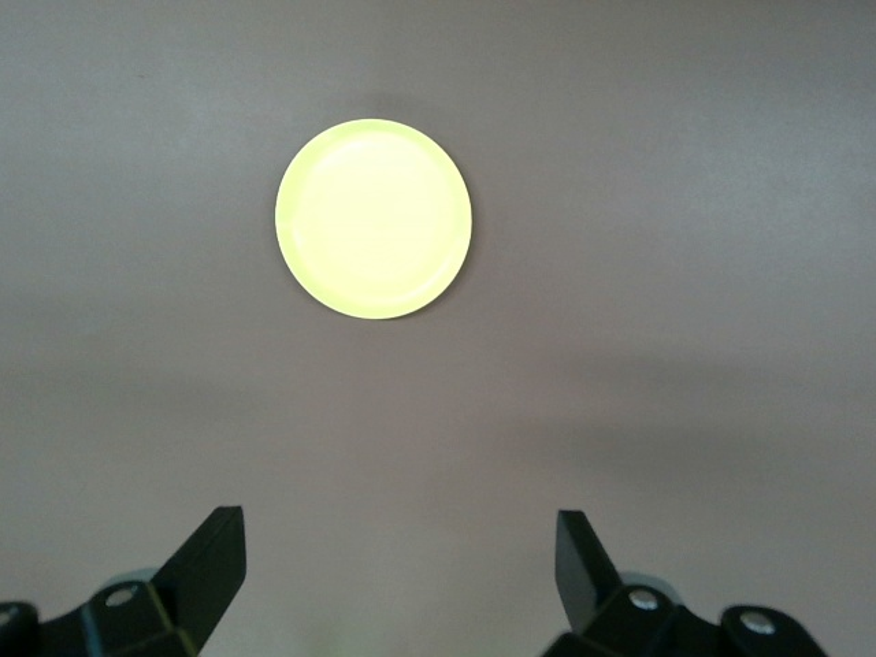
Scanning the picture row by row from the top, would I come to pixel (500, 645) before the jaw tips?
no
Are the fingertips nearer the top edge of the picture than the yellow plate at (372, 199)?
no
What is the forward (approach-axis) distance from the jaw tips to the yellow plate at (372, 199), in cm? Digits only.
36.0
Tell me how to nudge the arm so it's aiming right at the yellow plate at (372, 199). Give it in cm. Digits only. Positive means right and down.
[-5.1, -14.4]
